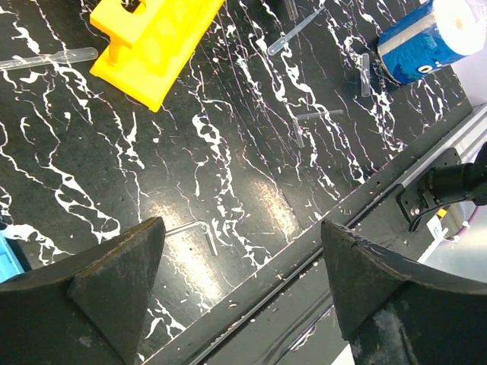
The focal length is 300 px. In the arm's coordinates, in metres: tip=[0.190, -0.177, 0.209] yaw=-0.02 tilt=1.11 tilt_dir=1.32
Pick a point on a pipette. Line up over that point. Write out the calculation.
Pipette: at (281, 42)
Going straight down, the gripper lands at: (165, 233)
Offset right in the picture ≈ 0.146 m
Offset up in the picture ≈ 0.280 m
Picture right, in the arm's axes = (cos(yaw), sin(yaw)) = (cos(-0.02), sin(-0.02)) = (1.000, -0.020)
Picture up, in the arm's axes = (-sin(yaw), cos(yaw)) = (0.020, 1.000)
Move = offset right · picture right + offset up · picture up = 0.146 · (1.000, -0.020) + 0.280 · (0.020, 1.000) = (0.152, 0.277) m
Target = tip + move = (0.190, -0.177) + (0.152, 0.277) = (0.342, 0.100) m
Distance to move = √(0.152² + 0.277²) = 0.316 m
Lined up before moving (within 0.02 m)? 0.316 ≥ 0.02, so no
